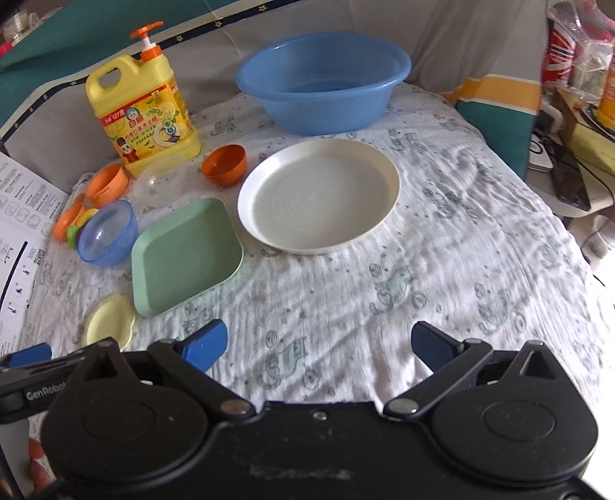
Pixel (173, 134) has a depth from the camera of 15.4 inches.
Pixel (418, 34) has a depth from the camera of 16.1 inches.
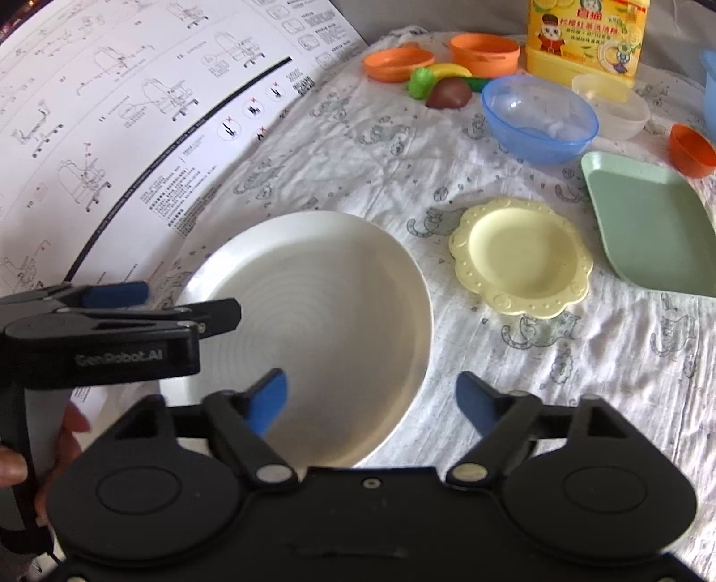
Pixel (136, 354) has a depth from the camera of 3.7 inches.
Pixel (392, 551) has a depth from the camera of 1.5 inches.
